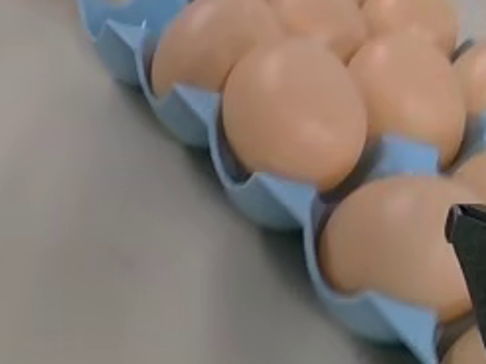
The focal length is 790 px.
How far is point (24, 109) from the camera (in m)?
0.279
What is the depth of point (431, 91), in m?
0.249
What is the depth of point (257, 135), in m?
0.224
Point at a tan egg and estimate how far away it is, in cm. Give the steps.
Location: (293, 113)
Endpoints: (223, 90), (363, 125)
Size in pixels = sqrt((363 - 223)**2 + (125 - 90)**2) = 144 px
Real size ~ 4.2 cm
Depth = focal length * real size / size in pixels = 790 * 4.2 / 144 = 23.0 cm
